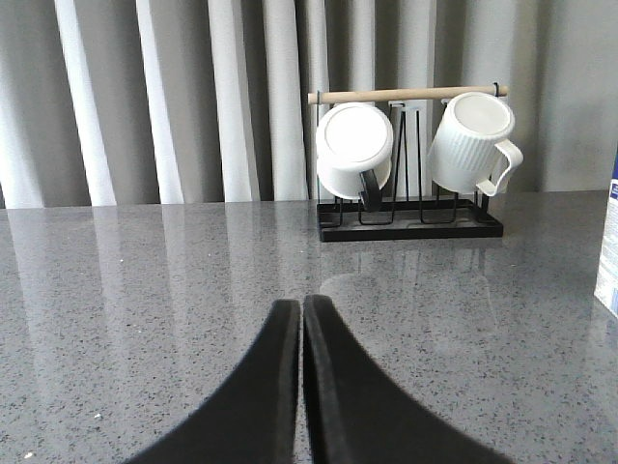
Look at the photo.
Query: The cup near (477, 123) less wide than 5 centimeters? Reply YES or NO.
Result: NO.
